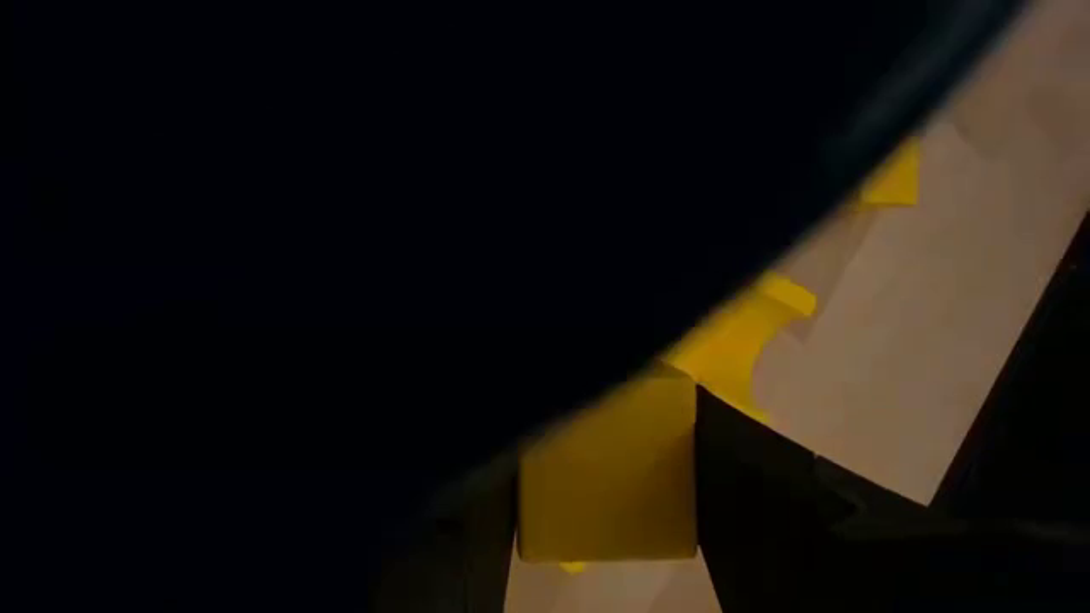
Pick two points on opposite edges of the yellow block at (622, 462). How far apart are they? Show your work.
Real size ~ 2.9 cm
Opposite edges: (522, 464), (693, 462)
Size in the image = sqrt((693 - 522)**2 + (464 - 462)**2) = 171 px
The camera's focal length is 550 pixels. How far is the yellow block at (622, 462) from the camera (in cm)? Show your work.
Distance from the camera = focal length * real size / size in the image = 550 * 2.9 / 171 = 9.3 cm
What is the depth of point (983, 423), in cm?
28.3
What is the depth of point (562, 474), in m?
0.093
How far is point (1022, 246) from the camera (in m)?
0.277
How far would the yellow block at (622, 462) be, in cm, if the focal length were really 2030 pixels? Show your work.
Distance from the camera = focal length * real size / size in the image = 2030 * 2.9 / 171 = 34.4 cm
